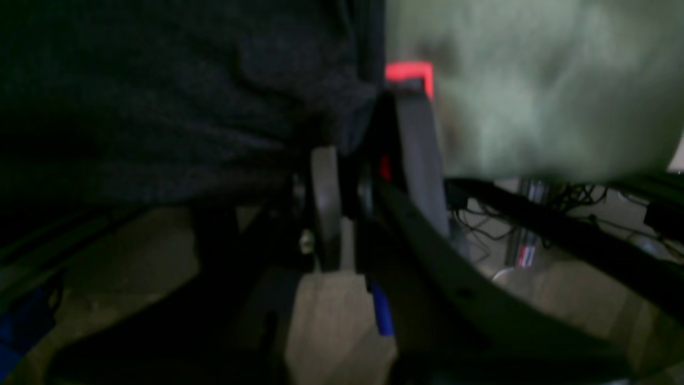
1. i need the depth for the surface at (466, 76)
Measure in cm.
around 12.6 cm
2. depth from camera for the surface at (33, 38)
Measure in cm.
around 10.9 cm
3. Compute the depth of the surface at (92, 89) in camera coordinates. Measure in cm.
around 11.6 cm
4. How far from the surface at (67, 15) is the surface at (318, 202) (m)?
around 0.119 m
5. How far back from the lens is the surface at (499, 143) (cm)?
around 13.6 cm
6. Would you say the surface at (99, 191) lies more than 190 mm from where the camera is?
no
